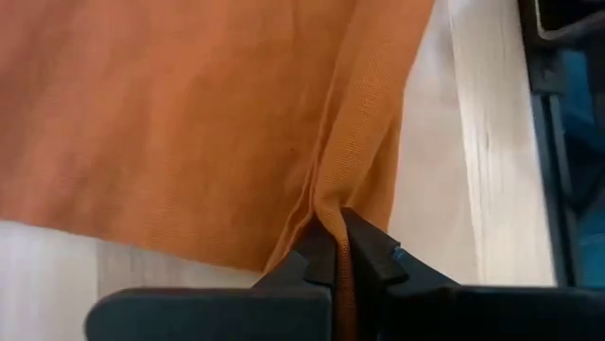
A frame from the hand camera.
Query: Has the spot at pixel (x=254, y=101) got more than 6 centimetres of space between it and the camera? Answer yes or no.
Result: Yes
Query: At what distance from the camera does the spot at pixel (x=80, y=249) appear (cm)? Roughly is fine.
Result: 9 centimetres
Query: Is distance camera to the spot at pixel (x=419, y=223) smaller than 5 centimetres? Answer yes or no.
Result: No
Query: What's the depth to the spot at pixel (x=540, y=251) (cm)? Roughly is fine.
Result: 14 centimetres
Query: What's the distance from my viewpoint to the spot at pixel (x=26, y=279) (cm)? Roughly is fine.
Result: 9 centimetres
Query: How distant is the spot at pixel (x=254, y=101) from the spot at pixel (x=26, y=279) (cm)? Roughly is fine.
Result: 9 centimetres
